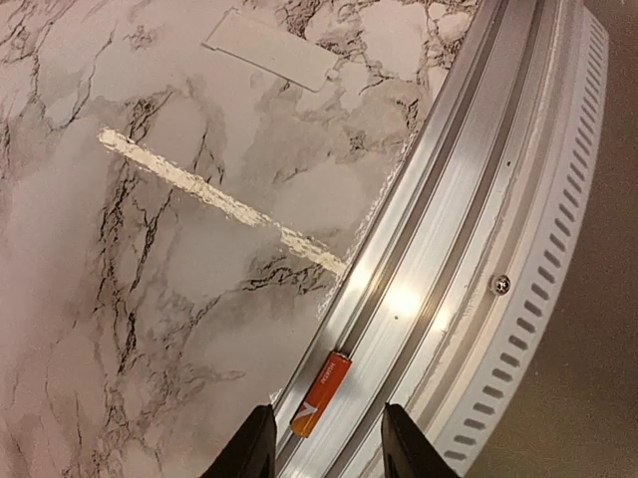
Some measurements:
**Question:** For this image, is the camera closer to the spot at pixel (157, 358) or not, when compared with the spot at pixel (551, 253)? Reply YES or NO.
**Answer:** YES

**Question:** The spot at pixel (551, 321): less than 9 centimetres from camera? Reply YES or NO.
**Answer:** NO

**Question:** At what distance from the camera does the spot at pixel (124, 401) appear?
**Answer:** about 12.7 centimetres

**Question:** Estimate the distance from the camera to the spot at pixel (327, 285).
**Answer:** about 14.5 centimetres

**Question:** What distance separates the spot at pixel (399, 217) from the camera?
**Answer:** about 15.1 centimetres

